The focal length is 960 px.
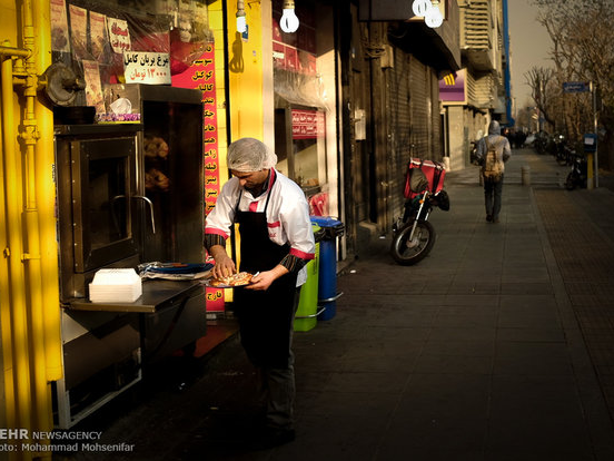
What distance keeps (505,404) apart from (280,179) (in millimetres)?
2102

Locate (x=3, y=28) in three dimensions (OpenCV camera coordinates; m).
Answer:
(-1.48, -0.98, 4.72)

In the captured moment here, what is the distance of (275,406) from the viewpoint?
5.61 meters

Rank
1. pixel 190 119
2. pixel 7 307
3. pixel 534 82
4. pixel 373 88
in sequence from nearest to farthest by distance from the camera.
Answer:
pixel 7 307, pixel 190 119, pixel 373 88, pixel 534 82

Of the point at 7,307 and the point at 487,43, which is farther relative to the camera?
the point at 487,43

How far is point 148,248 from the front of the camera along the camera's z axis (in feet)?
24.1

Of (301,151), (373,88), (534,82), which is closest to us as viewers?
(301,151)

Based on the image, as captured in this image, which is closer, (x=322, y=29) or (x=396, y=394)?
(x=396, y=394)

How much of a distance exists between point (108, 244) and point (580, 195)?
2058cm

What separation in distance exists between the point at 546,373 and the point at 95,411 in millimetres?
3233

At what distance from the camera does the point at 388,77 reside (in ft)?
55.8

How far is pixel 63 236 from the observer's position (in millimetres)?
5380

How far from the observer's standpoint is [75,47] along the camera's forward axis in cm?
625

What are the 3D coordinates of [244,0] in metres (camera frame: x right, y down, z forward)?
(-0.56, -2.04, 8.59)

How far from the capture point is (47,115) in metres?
4.99

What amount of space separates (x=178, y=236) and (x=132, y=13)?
1759 mm

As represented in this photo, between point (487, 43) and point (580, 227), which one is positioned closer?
point (580, 227)

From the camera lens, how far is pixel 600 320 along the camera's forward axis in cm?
878

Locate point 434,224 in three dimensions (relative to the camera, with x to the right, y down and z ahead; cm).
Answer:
(235, -11, 1778)

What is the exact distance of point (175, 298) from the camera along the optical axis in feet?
18.0

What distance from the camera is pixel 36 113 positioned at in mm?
4908

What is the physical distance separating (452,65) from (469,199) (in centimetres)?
529

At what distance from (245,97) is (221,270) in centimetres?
342
